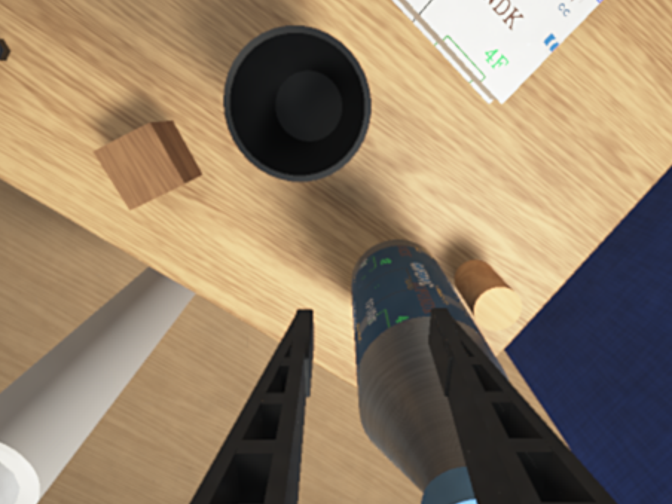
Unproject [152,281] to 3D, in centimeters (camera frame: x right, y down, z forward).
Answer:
(-27.5, 4.6, 68.4)

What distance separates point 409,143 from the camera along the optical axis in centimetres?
30.6

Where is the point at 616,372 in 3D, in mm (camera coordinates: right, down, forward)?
(373, 161, 597)

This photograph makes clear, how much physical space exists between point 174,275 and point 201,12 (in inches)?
6.92

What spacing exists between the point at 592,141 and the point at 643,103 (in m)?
0.04

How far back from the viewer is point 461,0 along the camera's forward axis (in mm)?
257

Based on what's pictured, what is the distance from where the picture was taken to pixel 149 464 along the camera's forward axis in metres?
1.28

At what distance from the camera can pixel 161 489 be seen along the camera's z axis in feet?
4.29

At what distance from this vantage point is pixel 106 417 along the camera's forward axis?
123.0 centimetres

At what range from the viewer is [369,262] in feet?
0.99

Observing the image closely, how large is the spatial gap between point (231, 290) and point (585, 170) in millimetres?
264

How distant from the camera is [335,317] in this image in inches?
13.61

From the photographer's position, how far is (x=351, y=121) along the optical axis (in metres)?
0.25
